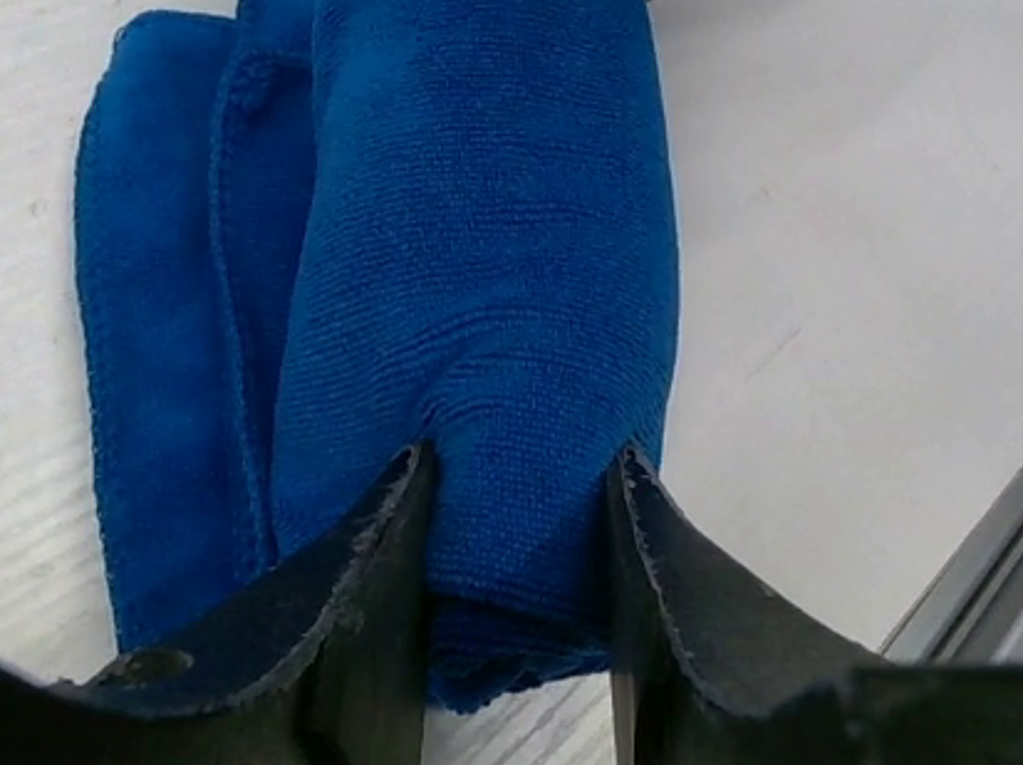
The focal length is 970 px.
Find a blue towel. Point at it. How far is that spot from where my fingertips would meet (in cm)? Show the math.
Where the fingertips would meet: at (527, 467), depth ≈ 14.8 cm
Blue towel: at (375, 211), depth ≈ 14.4 cm
Forward = object depth − fingertip depth = 14.4 − 14.8 = -0.4 cm
Right of the fingertips ≈ -2.3 cm
Down from the fingertips ≈ -3.9 cm
Straight-line distance = √(forward² + right² + down²) = √((-0.4)² + (-2.3)² + (-3.9)²) = 4.5 cm
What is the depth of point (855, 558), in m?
0.22
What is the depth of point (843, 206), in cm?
26.0
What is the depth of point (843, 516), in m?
0.22
